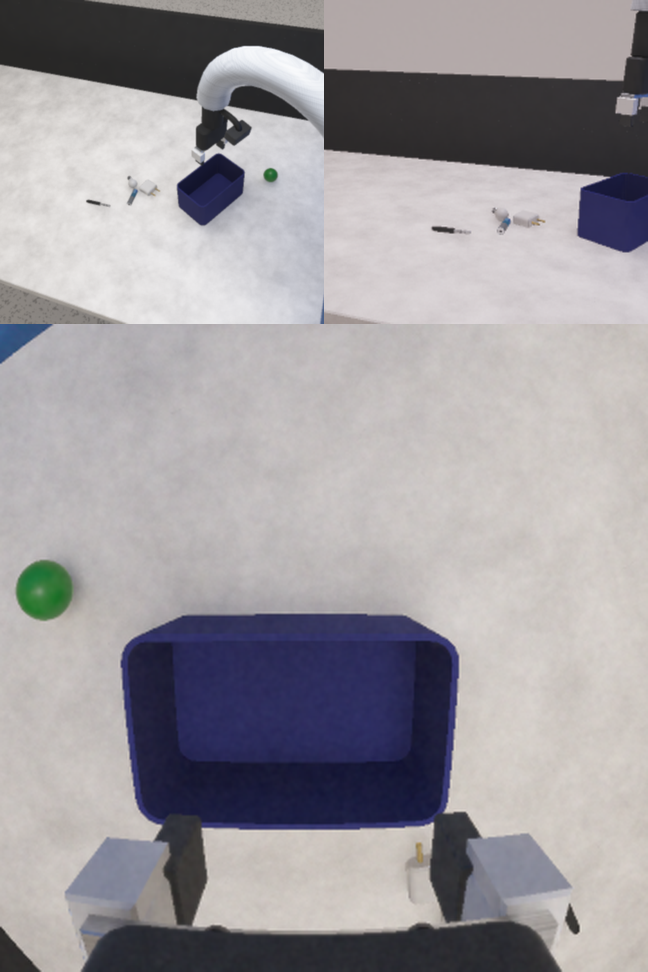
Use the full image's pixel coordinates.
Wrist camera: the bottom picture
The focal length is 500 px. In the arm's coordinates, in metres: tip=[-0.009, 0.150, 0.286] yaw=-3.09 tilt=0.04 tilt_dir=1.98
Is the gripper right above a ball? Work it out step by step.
Ball: pixel (44, 589)
Spot straight below the gripper: (312, 680)
Gap right in the image ~ -0.164 m
Gap up in the image ~ 0.066 m
Image right, in the arm's axes = (cos(yaw), sin(yaw)) = (cos(-3.09), sin(-3.09)) = (-0.999, -0.052)
Image up, in the arm's axes = (-sin(yaw), cos(yaw)) = (0.052, -0.999)
Move = gap right * image right + gap up * image up = -0.164 * (-0.999, -0.052) + 0.066 * (0.052, -0.999) = (0.167, -0.057) m
Goal = tip + move = (-0.009, 0.150) + (0.167, -0.057) = (0.158, 0.093) m
Length of the move = sqrt(0.167**2 + (-0.057)**2) = 0.176 m
Lined up (within 0.02 m)? 0.176 >= 0.02, so no
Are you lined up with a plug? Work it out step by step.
Plug: pixel (420, 879)
Spot straight below the gripper: (312, 680)
Gap right in the image ~ 0.077 m
Gap up in the image ~ -0.147 m
Image right, in the arm's axes = (cos(yaw), sin(yaw)) = (cos(-3.09), sin(-3.09)) = (-0.999, -0.052)
Image up, in the arm's axes = (-sin(yaw), cos(yaw)) = (0.052, -0.999)
Move = gap right * image right + gap up * image up = 0.077 * (-0.999, -0.052) + (-0.147) * (0.052, -0.999) = (-0.085, 0.143) m
Goal = tip + move = (-0.009, 0.150) + (-0.085, 0.143) = (-0.094, 0.293) m
Length of the move = sqrt((-0.085)**2 + 0.143**2) = 0.166 m
Lined up (within 0.02 m)? 0.166 >= 0.02, so no
